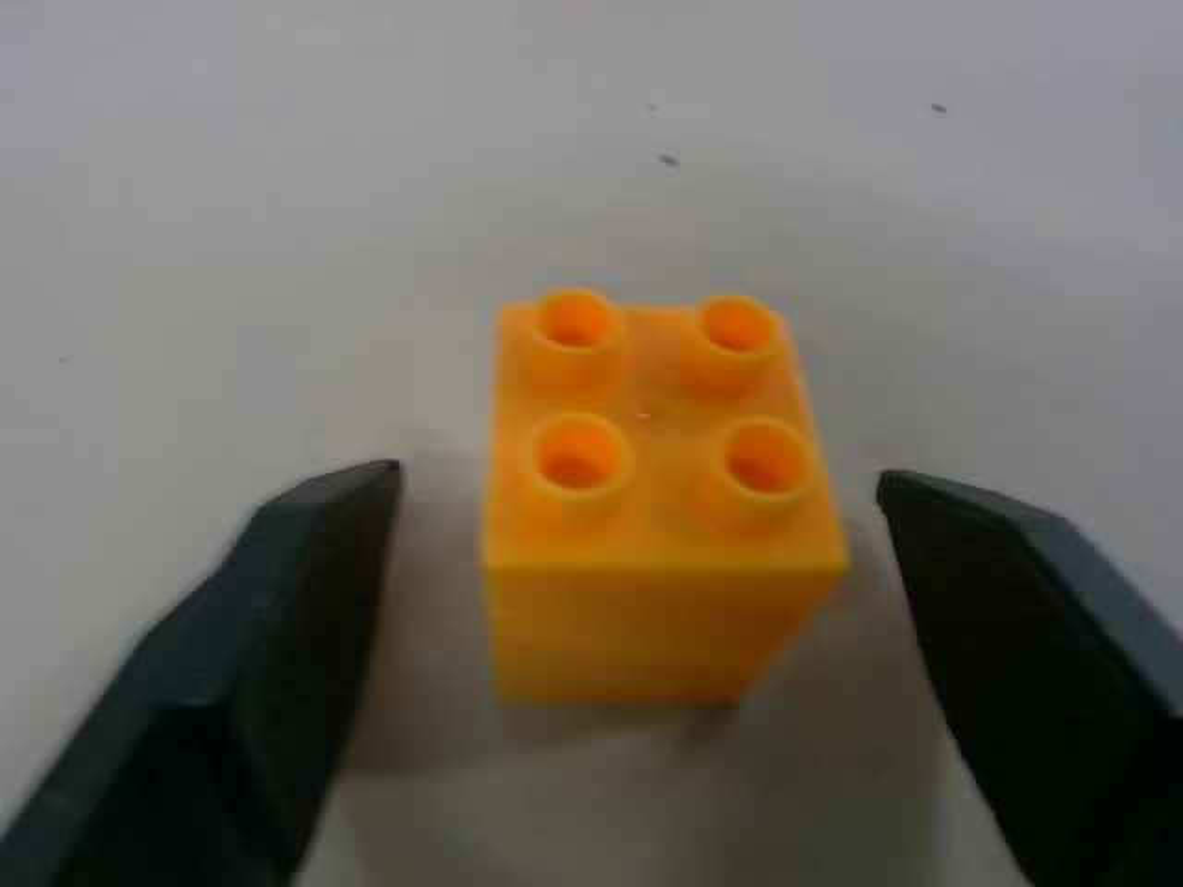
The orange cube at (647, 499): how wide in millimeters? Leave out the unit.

34

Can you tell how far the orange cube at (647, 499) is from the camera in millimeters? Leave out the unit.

73

